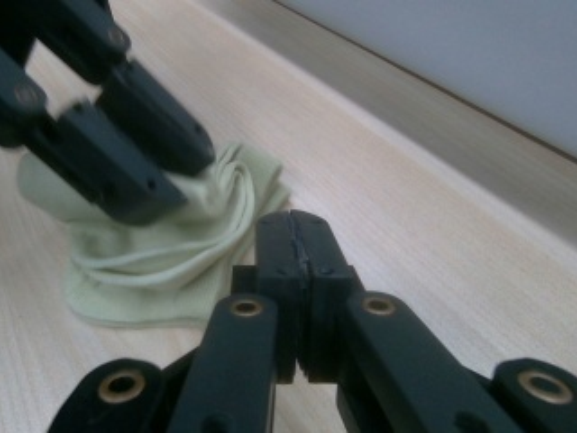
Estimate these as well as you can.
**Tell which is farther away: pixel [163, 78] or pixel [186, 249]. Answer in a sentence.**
Pixel [163, 78] is the farther one.

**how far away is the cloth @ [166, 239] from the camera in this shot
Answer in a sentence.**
It's roughly 13.2 centimetres from the lens.

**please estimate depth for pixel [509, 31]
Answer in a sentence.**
Pixel [509, 31] sits about 15.3 centimetres away.

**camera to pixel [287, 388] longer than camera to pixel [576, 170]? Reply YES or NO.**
NO.

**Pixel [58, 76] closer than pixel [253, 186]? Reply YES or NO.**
NO.

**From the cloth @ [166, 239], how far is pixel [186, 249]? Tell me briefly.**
roughly 0.8 centimetres

